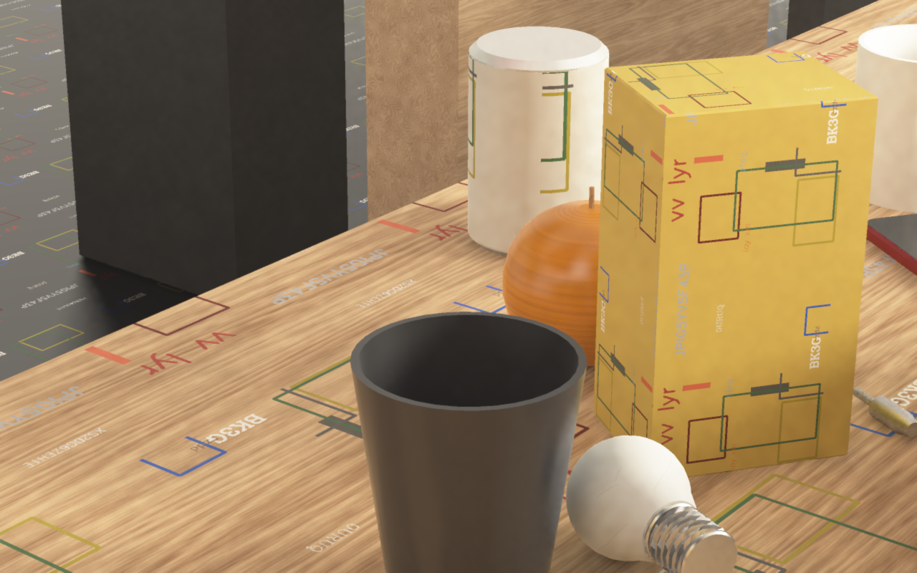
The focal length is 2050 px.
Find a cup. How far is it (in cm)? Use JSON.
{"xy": [468, 457], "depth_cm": 71.5}
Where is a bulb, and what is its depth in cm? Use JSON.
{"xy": [644, 509], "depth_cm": 76.8}
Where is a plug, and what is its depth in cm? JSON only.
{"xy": [889, 413], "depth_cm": 90.2}
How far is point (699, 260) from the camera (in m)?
0.826
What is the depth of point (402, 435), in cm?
71.9
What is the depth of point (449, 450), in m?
0.715
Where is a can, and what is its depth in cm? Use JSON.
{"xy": [531, 127], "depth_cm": 105.9}
